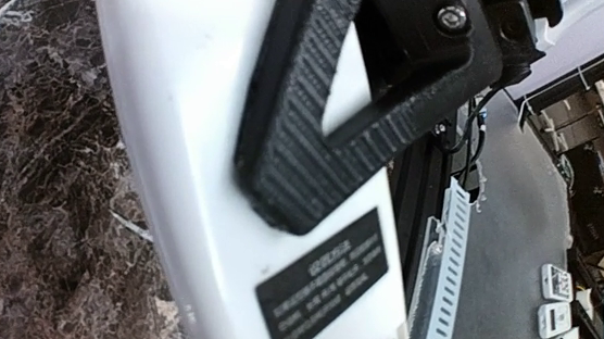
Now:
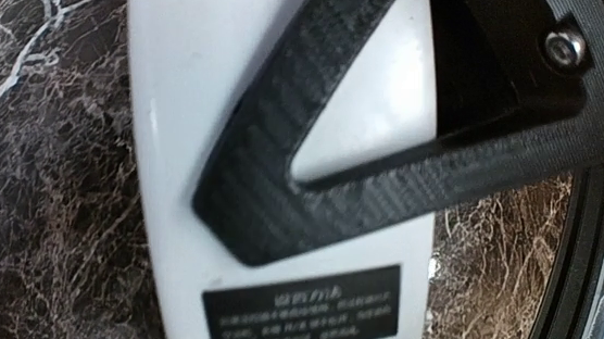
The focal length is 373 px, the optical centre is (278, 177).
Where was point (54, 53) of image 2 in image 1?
[29, 14]
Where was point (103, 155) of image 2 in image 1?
[59, 87]
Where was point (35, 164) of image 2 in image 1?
[4, 85]
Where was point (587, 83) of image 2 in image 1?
moved
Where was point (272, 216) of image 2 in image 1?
moved
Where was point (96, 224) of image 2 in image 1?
[47, 132]
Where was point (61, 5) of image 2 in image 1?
out of view
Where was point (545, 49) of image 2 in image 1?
moved
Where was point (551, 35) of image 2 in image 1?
moved
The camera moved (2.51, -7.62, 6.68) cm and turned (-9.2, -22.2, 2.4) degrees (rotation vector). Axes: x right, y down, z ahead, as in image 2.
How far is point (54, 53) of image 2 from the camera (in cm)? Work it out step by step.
In image 1: (29, 14)
Lens distortion: too large to triangulate
Depth ≈ 16.4 cm
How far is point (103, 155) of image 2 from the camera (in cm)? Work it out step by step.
In image 1: (59, 87)
Lens distortion: too large to triangulate
Depth ≈ 15.9 cm
